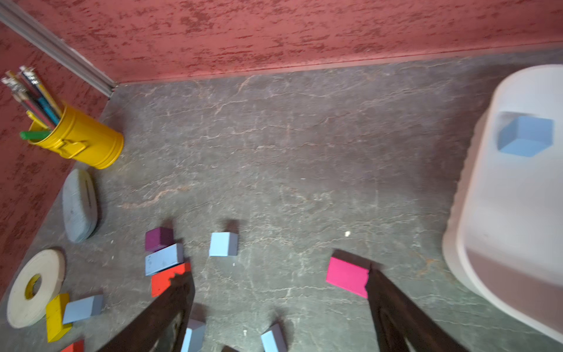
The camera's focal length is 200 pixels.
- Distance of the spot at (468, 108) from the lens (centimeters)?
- 28.0 centimeters
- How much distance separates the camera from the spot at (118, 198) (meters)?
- 0.414 meters
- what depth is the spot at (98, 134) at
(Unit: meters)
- 0.419 meters
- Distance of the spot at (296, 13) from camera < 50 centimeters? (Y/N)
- Y
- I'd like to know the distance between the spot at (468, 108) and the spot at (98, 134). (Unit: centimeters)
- 66.9 centimeters
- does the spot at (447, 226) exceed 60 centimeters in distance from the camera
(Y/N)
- N
